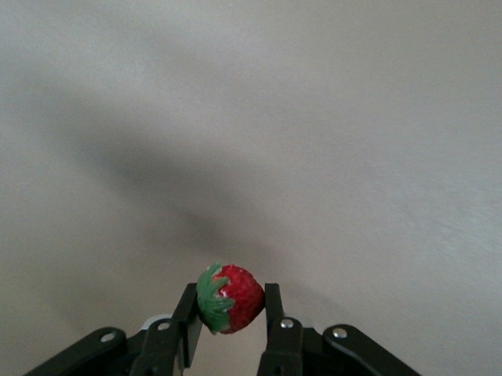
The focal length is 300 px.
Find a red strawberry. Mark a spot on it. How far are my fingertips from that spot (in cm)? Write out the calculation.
Where the fingertips would meet: at (233, 299), depth ≈ 16.4 cm
Red strawberry: at (230, 297), depth ≈ 13.7 cm
Forward = object depth - fingertip depth = 13.7 - 16.4 = -2.7 cm
Right of the fingertips ≈ 0.1 cm
Down from the fingertips ≈ -1.1 cm
Distance = sqrt(forward^2 + right^2 + down^2) = sqrt((-2.7)^2 + 0.1^2 + (-1.1)^2) = 2.9 cm
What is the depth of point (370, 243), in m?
0.22
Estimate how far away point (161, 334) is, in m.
0.11
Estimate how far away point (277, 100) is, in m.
0.24
